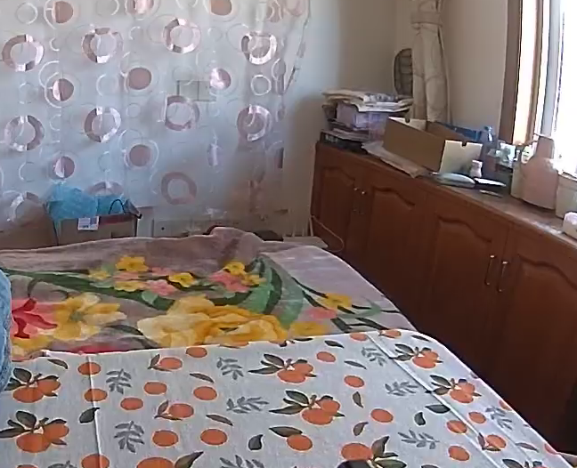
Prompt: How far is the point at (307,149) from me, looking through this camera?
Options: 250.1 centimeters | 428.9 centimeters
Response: 250.1 centimeters

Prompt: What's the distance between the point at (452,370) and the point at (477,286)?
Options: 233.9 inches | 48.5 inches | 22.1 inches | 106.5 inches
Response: 48.5 inches

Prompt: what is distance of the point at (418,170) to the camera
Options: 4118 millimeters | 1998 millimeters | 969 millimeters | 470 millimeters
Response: 1998 millimeters

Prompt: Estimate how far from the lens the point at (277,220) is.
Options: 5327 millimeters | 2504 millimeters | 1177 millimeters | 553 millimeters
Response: 2504 millimeters

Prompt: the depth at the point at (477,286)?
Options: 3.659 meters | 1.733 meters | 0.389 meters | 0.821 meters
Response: 1.733 meters

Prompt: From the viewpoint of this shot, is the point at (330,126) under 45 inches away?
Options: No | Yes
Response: No

